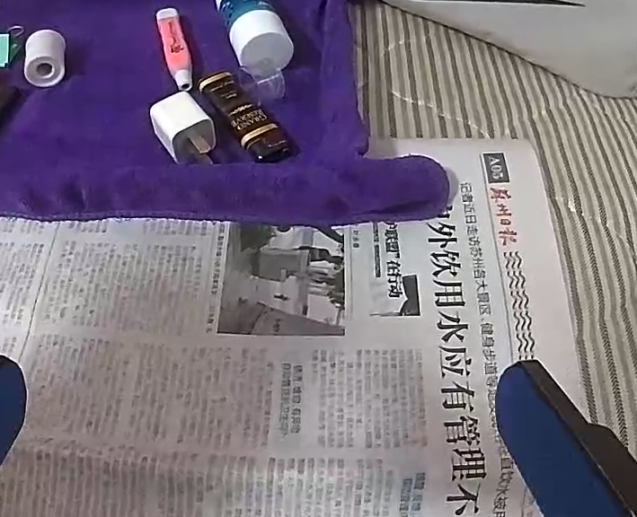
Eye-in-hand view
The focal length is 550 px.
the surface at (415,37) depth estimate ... 0.379 m.
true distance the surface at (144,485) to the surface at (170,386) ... 0.049 m.
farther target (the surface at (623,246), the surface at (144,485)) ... The surface at (623,246).
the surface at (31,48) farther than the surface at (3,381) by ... 0.229 m.
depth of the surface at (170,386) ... 0.245 m.
